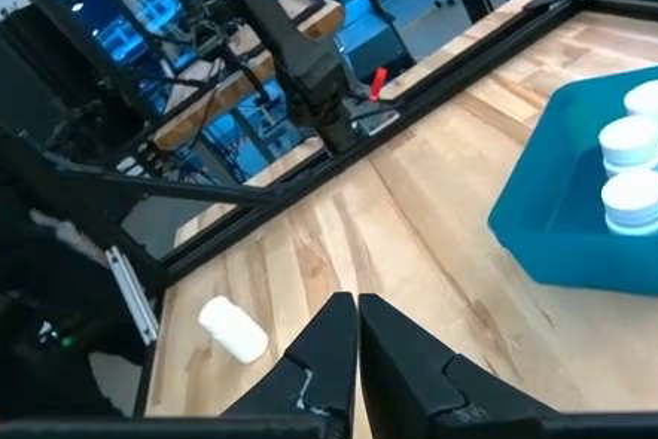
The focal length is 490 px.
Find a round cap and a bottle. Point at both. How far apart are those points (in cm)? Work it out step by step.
Round cap: at (654, 100), depth ≈ 34.9 cm
Bottle: at (637, 197), depth ≈ 29.8 cm
Gap in the image plane ≈ 8.8 cm
Depth gap = 34.9 - 29.8 = 5.1 cm
Straight-line distance = √(gap in the image plane² + depth gap²) = √(8.8² + 5.1²) = 10.2 cm
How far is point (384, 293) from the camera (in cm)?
47.6
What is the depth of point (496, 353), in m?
0.361
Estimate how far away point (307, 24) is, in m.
1.574
